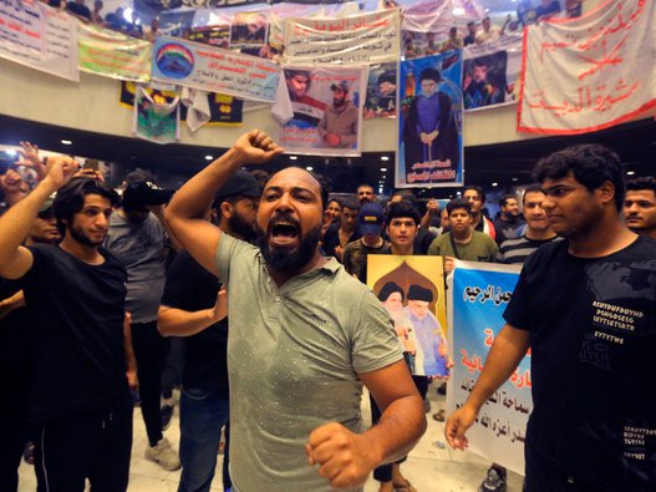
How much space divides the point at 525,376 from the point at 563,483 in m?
1.25

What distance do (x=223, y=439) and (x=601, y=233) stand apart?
10.6 ft

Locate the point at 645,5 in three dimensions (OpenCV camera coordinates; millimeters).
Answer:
(4689, -3557, 5617)

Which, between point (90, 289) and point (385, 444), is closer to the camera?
point (385, 444)

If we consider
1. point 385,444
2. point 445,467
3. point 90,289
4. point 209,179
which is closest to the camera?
point 385,444

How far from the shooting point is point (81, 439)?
5.55 feet

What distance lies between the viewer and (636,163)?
9899 mm

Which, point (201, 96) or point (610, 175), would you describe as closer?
point (610, 175)

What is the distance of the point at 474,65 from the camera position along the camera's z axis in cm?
781

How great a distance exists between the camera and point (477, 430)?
9.21 feet

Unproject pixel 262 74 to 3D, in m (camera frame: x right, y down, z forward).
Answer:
(-1.56, -4.03, 8.60)

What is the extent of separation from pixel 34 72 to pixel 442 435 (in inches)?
365

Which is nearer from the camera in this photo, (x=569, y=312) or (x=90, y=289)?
(x=569, y=312)

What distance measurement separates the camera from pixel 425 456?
321cm

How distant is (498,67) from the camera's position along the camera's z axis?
759 centimetres

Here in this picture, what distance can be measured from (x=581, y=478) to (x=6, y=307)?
2834 mm

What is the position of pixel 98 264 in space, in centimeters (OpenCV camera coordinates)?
(-118, 10, 186)

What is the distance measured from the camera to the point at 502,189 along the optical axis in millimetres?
16023

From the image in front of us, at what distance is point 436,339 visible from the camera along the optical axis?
2.69 meters

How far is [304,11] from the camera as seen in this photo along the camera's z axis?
9.94 metres

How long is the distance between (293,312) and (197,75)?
8.55m

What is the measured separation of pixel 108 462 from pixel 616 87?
26.5 ft

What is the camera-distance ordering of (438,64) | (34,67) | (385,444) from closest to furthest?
(385,444) < (34,67) < (438,64)
